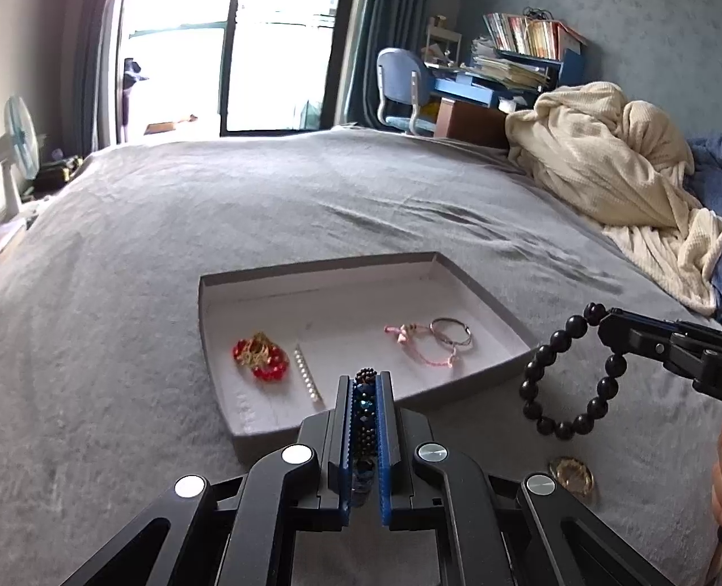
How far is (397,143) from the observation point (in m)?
1.076

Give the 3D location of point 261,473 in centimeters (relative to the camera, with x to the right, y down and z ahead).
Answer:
(-2.3, 4.1, 7.1)

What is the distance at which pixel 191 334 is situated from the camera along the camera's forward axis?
0.302m

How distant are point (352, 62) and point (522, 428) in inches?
99.47

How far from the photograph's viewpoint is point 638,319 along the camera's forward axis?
0.151 metres

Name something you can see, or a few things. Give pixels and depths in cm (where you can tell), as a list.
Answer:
- silver bangle (451, 332)
- black bead bracelet (565, 380)
- pink cord bracelet (423, 349)
- pearl strand (308, 376)
- dark blue beaded bracelet (365, 407)
- cream blanket (611, 164): 80.0 cm

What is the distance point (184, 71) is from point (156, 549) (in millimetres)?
3067

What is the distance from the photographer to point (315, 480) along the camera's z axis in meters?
0.075

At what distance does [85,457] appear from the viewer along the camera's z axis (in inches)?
6.73

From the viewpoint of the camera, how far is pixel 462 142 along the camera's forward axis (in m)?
1.206

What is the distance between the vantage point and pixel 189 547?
0.157 feet

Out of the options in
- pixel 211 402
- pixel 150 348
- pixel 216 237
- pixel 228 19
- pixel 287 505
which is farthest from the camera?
pixel 228 19

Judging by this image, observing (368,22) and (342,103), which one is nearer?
(368,22)

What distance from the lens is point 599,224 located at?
0.919m

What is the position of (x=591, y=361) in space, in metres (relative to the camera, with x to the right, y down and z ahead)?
(0.284, 0.084, 0.358)

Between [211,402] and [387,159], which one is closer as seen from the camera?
[211,402]

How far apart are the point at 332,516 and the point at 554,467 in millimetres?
258

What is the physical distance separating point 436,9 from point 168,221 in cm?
261.6
